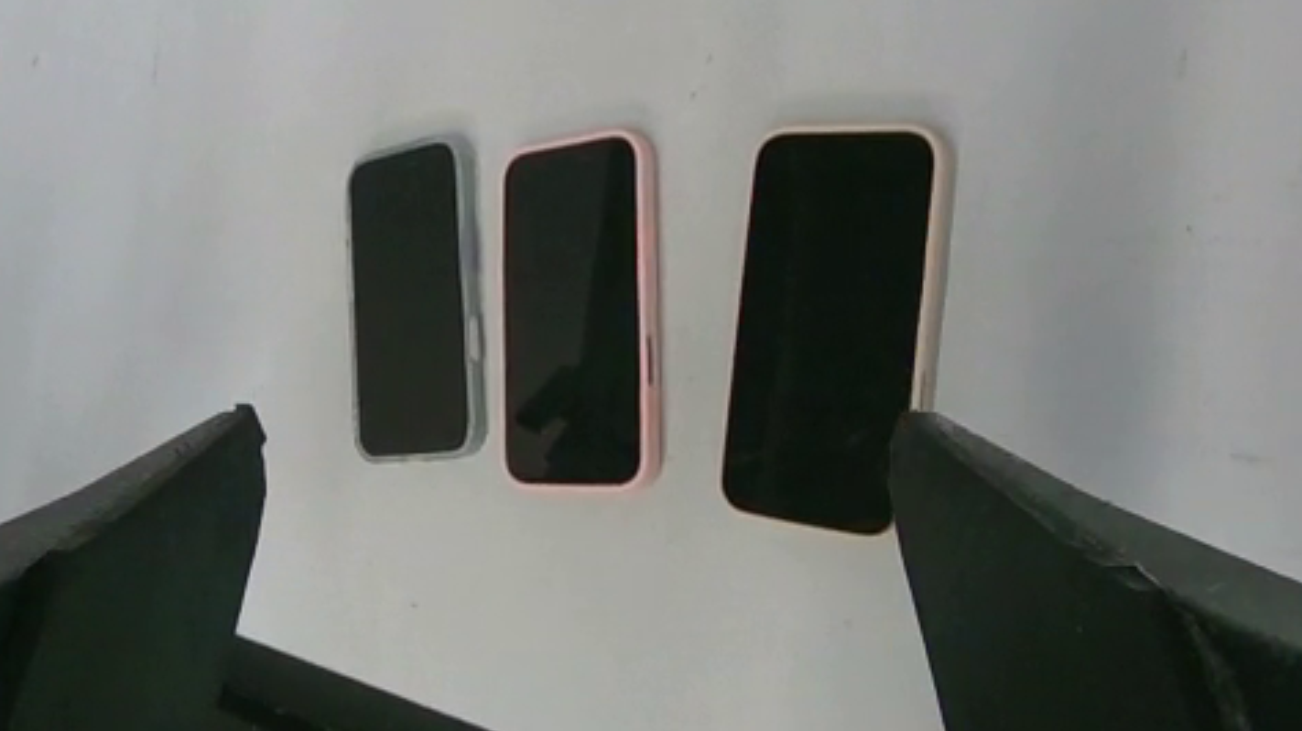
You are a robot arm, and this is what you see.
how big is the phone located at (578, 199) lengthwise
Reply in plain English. I'd guess 5.8 inches.
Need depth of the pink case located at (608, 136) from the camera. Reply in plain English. Roughly 17.9 inches.
